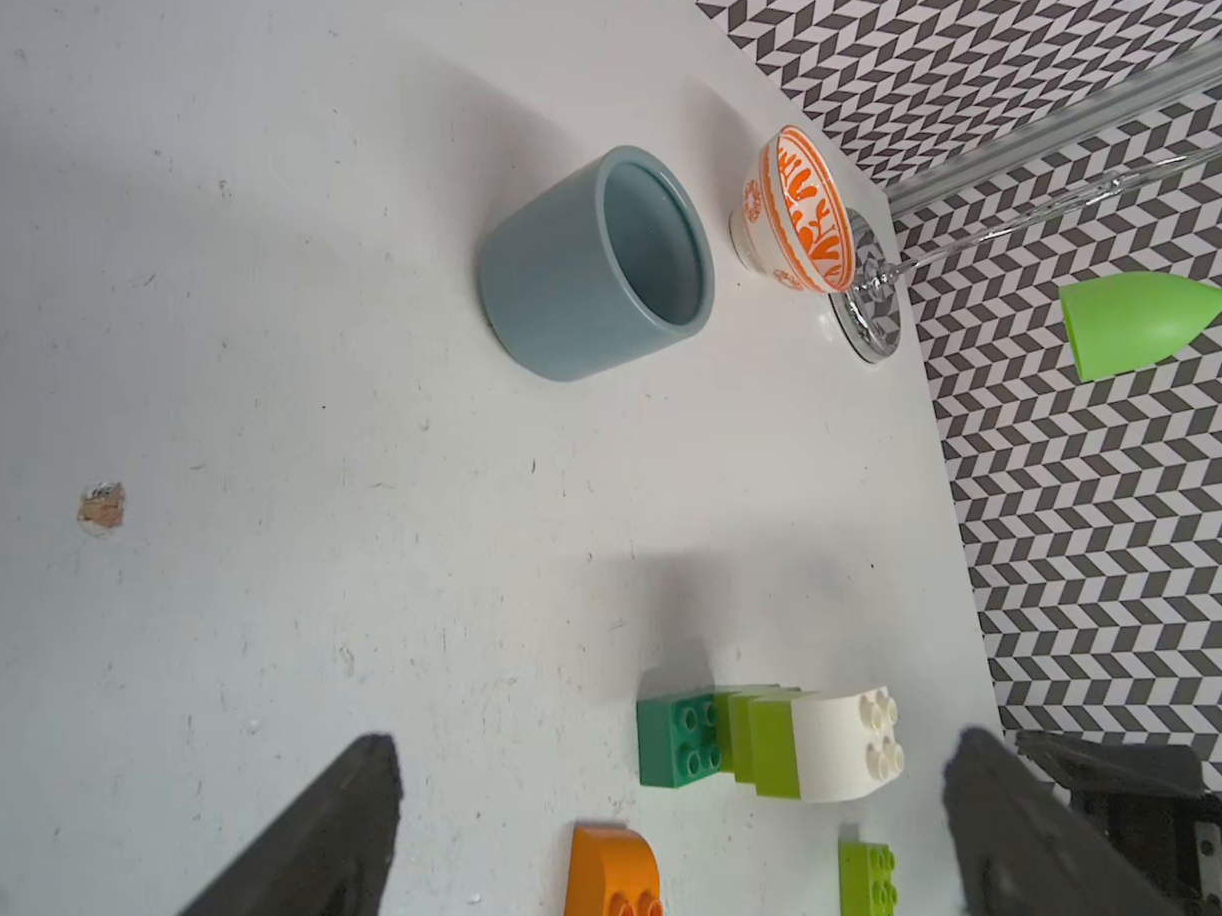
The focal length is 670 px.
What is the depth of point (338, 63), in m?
0.265
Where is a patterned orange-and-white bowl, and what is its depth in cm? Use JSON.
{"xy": [785, 224], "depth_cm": 43.8}
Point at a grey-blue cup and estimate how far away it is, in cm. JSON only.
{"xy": [598, 269], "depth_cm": 24.9}
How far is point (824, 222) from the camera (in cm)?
52.1
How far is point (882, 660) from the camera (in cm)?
51.4
